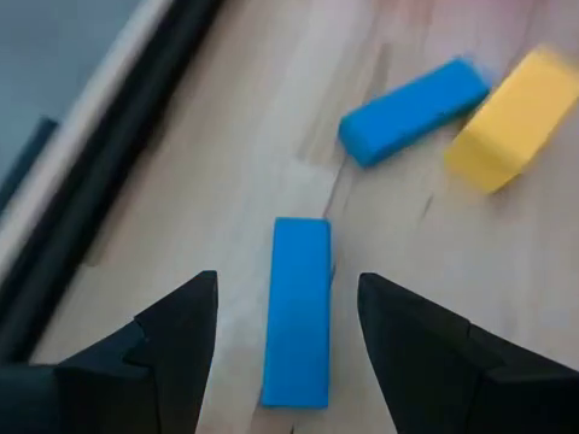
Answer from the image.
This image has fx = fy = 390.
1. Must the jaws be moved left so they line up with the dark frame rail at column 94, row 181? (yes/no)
yes
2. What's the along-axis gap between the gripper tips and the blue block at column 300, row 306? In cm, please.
4.0
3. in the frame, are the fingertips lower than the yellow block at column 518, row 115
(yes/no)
yes
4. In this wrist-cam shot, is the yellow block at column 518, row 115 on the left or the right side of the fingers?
right
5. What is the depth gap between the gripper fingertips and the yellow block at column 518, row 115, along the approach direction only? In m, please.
0.081
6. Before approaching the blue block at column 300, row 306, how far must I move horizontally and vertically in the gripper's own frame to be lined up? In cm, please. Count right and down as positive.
[0.9, 3.1]
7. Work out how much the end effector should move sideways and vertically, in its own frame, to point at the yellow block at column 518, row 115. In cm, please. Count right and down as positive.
[10.6, -4.1]
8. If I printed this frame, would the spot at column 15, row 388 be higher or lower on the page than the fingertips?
lower
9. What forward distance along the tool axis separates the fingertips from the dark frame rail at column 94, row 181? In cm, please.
7.5
